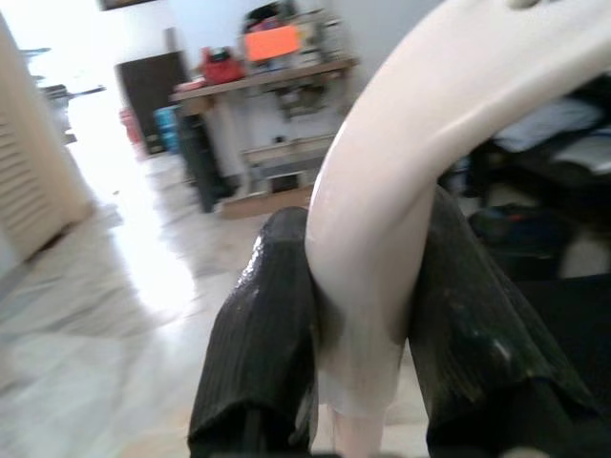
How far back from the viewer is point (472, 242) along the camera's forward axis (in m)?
0.070

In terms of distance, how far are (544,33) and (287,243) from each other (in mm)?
52

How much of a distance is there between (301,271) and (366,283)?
0.036 feet

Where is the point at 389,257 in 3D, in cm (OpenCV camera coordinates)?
(1.3, 0.5, 6.1)

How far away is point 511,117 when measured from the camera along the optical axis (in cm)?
6.3

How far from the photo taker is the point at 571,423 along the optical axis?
6.1cm

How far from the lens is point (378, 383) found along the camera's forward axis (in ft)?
0.290

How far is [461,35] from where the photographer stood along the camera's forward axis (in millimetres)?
65

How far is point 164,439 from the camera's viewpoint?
0.932 metres

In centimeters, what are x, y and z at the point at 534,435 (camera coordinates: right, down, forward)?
(3.7, 3.5, 6.3)

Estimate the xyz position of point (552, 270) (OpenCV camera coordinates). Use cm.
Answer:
(60.3, 11.7, 93.5)

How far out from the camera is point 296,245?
0.069 m

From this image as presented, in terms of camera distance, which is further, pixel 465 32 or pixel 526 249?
pixel 526 249

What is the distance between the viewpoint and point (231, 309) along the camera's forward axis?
0.062m

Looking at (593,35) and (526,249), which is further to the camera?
(526,249)

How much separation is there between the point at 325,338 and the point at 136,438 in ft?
3.585

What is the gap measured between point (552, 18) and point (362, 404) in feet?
0.283

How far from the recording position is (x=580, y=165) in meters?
0.881
